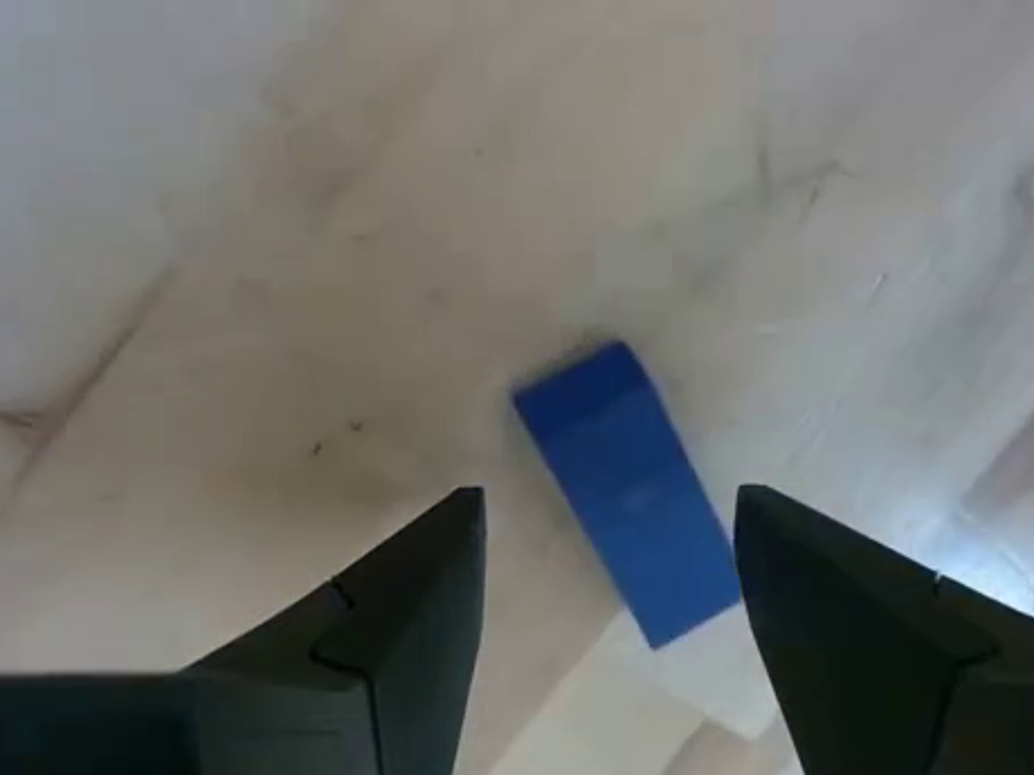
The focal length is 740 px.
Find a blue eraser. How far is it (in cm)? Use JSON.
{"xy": [592, 412], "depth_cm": 10.8}
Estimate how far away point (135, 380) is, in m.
0.10
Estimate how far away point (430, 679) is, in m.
0.07
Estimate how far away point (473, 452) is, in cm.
11.4
